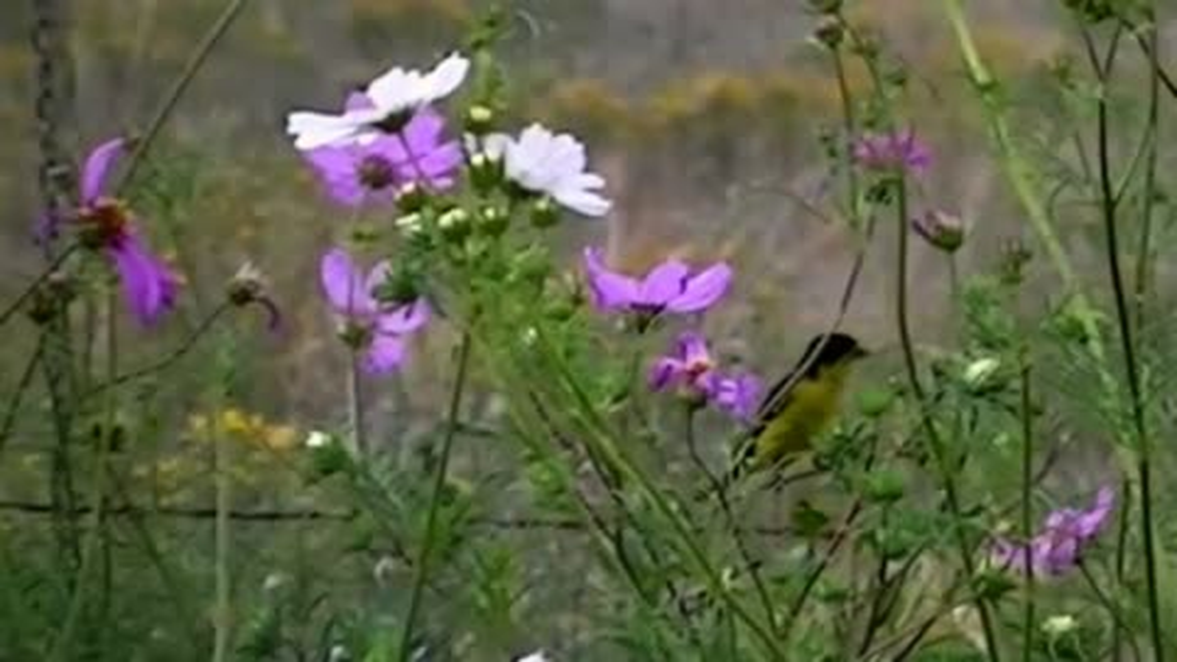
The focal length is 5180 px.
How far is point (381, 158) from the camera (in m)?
2.088
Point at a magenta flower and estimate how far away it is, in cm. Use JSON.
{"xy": [121, 239], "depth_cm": 215.9}
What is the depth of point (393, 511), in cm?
202.9
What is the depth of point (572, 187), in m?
1.949
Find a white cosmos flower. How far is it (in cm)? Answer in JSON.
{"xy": [378, 104], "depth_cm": 196.7}
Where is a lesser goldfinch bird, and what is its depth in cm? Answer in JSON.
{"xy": [798, 405], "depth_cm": 223.7}
